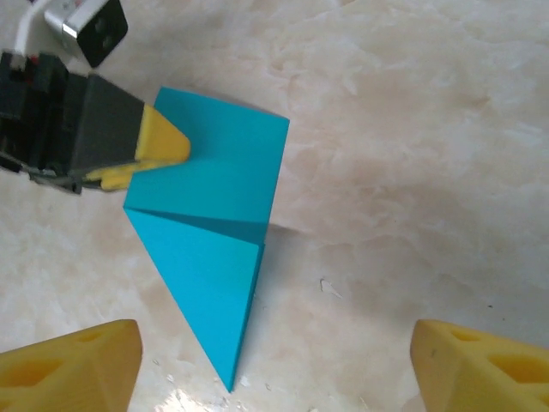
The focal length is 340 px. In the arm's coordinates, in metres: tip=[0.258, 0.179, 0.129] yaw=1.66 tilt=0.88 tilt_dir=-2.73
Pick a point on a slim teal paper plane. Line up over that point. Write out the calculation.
Slim teal paper plane: at (199, 212)
Going straight down, the gripper lands at: (347, 339)
Gap right in the picture ≈ -0.090 m
Gap up in the picture ≈ 0.081 m
Picture right, in the arm's axes = (cos(yaw), sin(yaw)) = (cos(1.66), sin(1.66)) = (-0.089, 0.996)
Picture up, in the arm's axes = (-sin(yaw), cos(yaw)) = (-0.996, -0.089)
Move = gap right · picture right + gap up · picture up = -0.090 · (-0.089, 0.996) + 0.081 · (-0.996, -0.089) = (-0.073, -0.097) m
Target = tip + move = (0.258, 0.179) + (-0.073, -0.097) = (0.185, 0.082) m
Length of the move = √((-0.073)² + (-0.097)²) = 0.121 m
Already lined up (within 0.02 m)? 0.121 ≥ 0.02, so no
